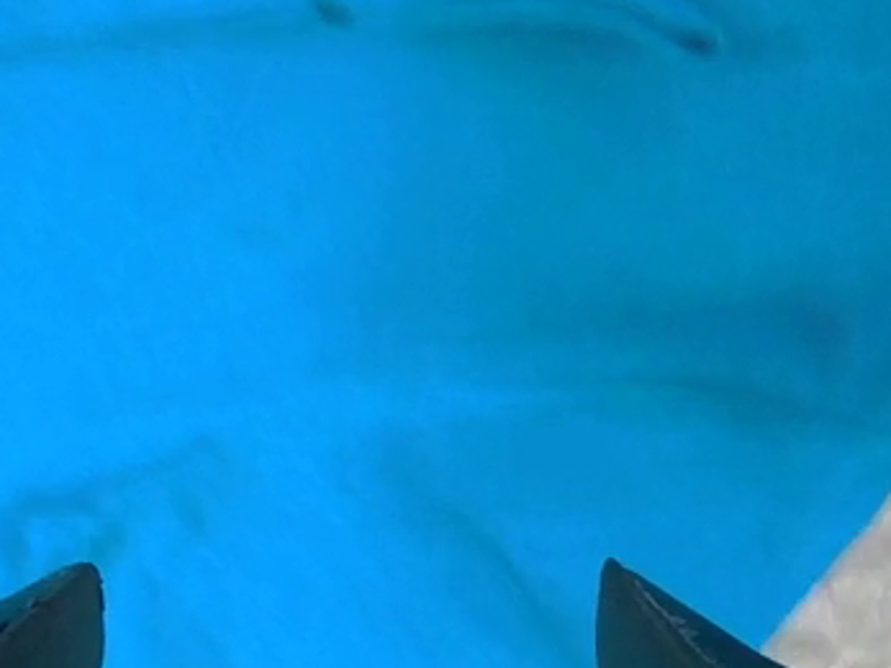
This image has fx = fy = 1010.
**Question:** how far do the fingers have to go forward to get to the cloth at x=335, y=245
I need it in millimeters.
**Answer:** 88

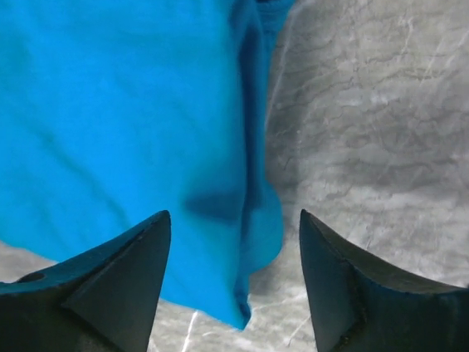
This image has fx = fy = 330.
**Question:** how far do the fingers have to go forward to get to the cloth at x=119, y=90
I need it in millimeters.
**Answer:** 43

